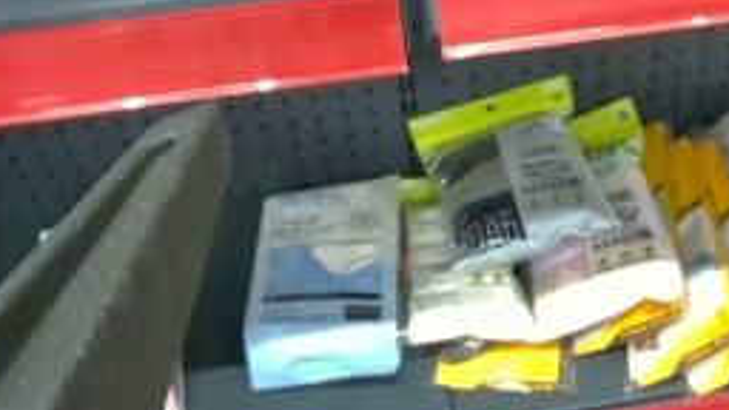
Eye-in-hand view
By my estimate, pixel (229, 55) is 0.43 meters from the camera.
From where the picture was taken, pixel (169, 29) is about 0.42 meters away.
Pixel (556, 112) sits 0.85 meters from the camera.
